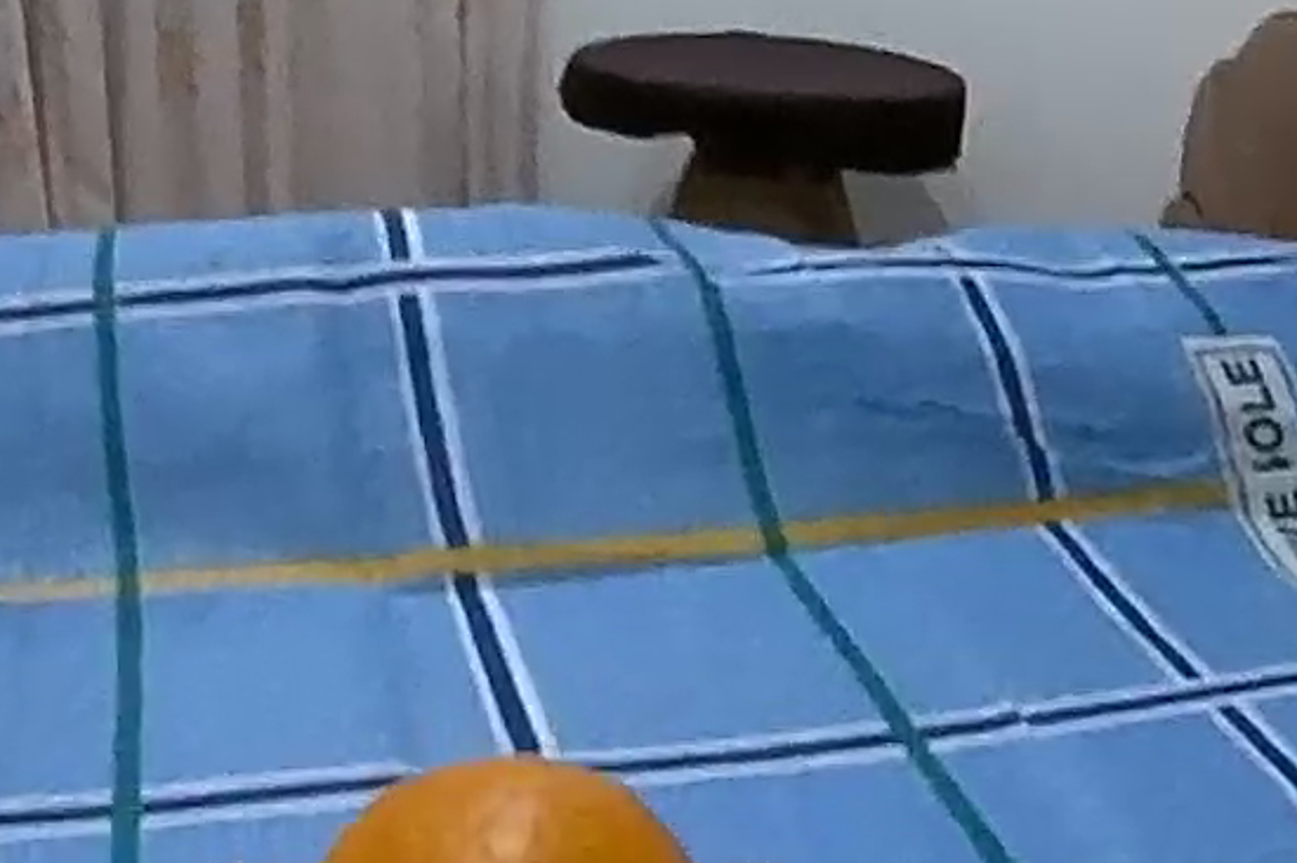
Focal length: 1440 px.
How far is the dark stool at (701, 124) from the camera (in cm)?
207.6
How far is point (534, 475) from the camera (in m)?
0.347
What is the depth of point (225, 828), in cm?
25.6
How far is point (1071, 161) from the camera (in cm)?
229.5
